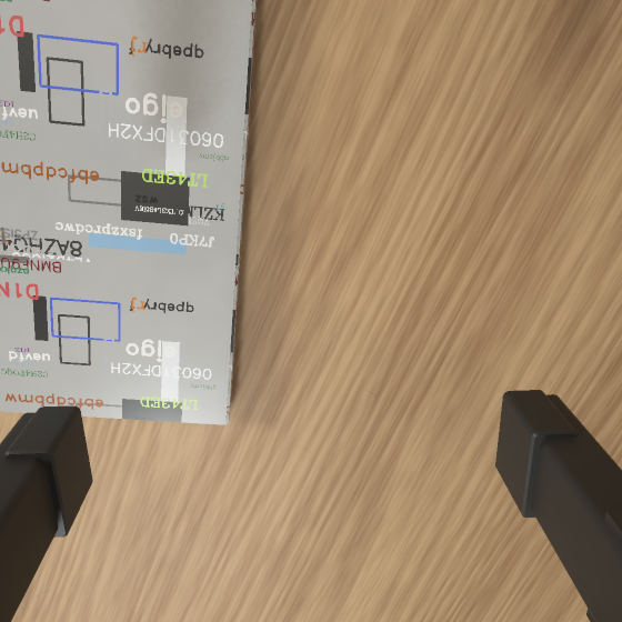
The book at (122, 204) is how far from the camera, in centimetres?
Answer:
Estimated at 20.6 cm.
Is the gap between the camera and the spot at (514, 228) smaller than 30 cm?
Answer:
Yes
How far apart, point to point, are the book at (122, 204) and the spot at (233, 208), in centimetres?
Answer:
Roughly 3.8 cm in a straight line.
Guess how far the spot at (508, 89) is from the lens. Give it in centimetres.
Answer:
Depth: 21.3 cm.
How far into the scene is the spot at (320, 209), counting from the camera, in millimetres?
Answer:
It's about 224 mm away.
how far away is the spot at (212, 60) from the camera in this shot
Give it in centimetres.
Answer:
That's 19.2 cm.
